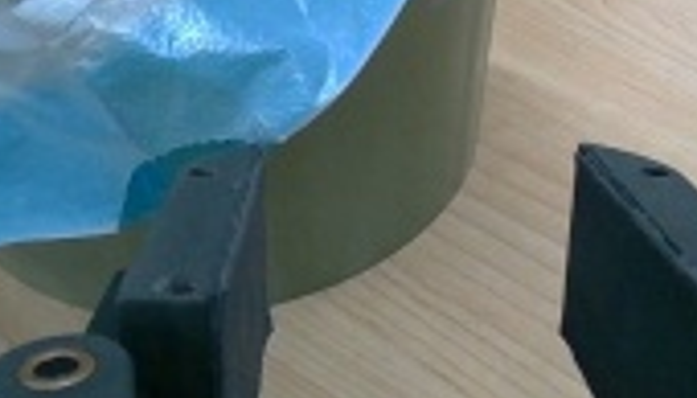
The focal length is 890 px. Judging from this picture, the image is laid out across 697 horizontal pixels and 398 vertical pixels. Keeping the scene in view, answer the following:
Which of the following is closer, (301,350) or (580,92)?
(301,350)

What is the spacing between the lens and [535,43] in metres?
0.317

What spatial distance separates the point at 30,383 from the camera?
0.068m

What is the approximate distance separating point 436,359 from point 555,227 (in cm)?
5.6

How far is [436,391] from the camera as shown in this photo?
0.206m

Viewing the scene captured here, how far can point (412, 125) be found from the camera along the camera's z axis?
231 mm

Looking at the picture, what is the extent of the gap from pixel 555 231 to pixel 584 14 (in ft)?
0.392

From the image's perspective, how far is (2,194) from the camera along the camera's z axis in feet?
0.561

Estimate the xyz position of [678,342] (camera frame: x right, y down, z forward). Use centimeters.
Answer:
(2.8, 1.2, 7.7)

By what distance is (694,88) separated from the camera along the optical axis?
0.289m

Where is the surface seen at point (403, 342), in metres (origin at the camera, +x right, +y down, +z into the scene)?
(0.013, 0.035, 0.218)

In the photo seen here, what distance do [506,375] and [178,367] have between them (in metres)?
0.146

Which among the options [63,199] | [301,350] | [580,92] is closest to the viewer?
[63,199]

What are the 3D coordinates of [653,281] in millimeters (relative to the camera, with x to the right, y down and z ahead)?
(28, 7, 81)

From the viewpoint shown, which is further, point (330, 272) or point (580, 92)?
point (580, 92)

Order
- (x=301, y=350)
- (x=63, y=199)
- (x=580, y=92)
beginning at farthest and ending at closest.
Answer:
(x=580, y=92), (x=301, y=350), (x=63, y=199)

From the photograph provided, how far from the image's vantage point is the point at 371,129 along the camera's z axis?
0.732ft

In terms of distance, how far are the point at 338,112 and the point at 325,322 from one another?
0.174ft

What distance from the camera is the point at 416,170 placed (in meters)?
0.240

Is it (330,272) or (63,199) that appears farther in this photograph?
(330,272)

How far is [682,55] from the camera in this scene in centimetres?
30.3

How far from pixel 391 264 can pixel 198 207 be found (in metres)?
0.150
